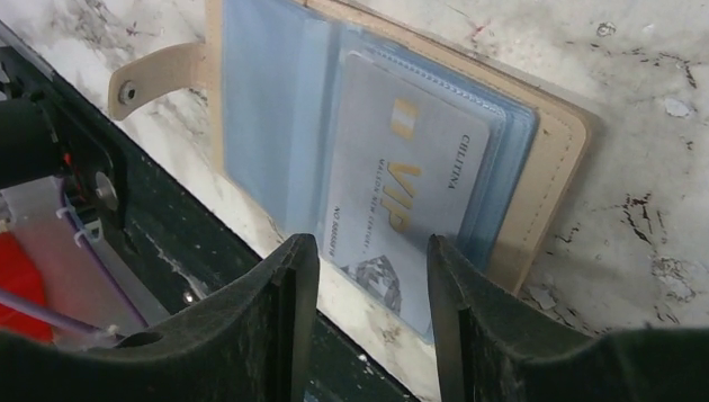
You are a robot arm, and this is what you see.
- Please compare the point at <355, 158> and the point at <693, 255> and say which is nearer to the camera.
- The point at <693, 255> is nearer.
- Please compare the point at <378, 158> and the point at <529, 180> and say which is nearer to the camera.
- The point at <529, 180> is nearer.
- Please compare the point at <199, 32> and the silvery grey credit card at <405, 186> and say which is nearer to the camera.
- The silvery grey credit card at <405, 186> is nearer.
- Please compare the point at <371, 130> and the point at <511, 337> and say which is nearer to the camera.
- The point at <511, 337> is nearer.
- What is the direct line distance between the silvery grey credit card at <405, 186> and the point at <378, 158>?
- The distance is about 13 mm.
